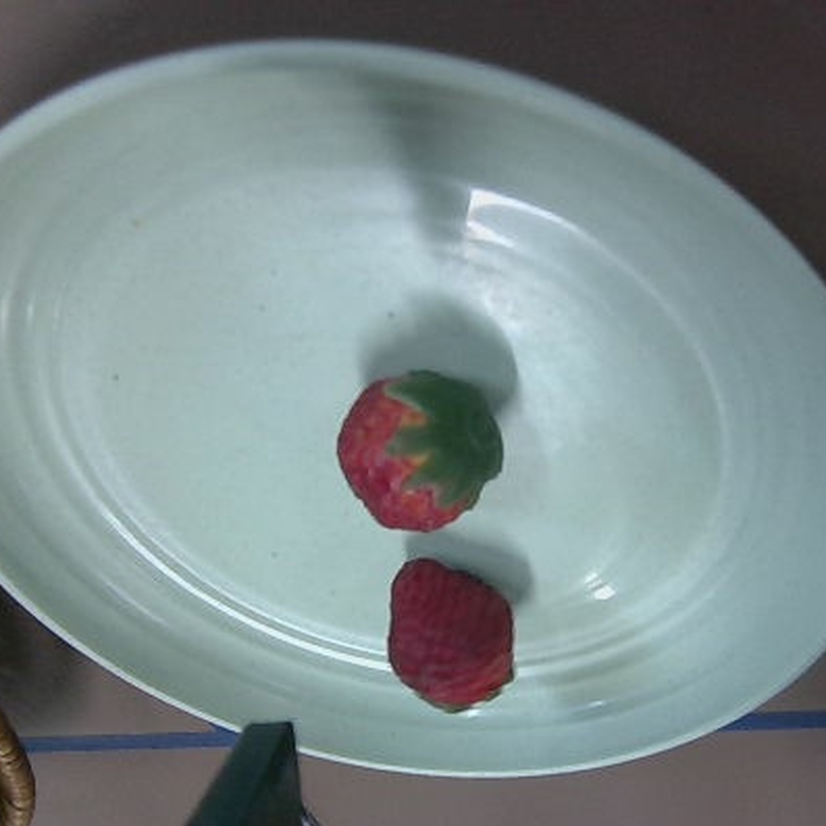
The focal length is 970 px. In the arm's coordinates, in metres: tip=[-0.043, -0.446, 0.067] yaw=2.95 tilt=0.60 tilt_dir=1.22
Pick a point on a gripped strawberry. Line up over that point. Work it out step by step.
Gripped strawberry: at (452, 633)
Spot straight below the gripper: (607, 456)
Offset right in the image ≈ -0.034 m
Offset up in the image ≈ -0.044 m
Image right, in the arm's axes = (cos(yaw), sin(yaw)) = (cos(2.95), sin(2.95)) = (-0.982, 0.190)
Image up, in the arm's axes = (-sin(yaw), cos(yaw)) = (-0.190, -0.982)
Move = offset right * image right + offset up * image up = -0.034 * (-0.982, 0.190) + (-0.044) * (-0.190, -0.982) = (0.042, 0.037) m
Target = tip + move = (-0.043, -0.446) + (0.042, 0.037) = (-0.001, -0.409) m
Distance to move = sqrt(0.042^2 + 0.037^2) = 0.056 m
Lined up already (within 0.02 m)? 0.056 >= 0.02, so no
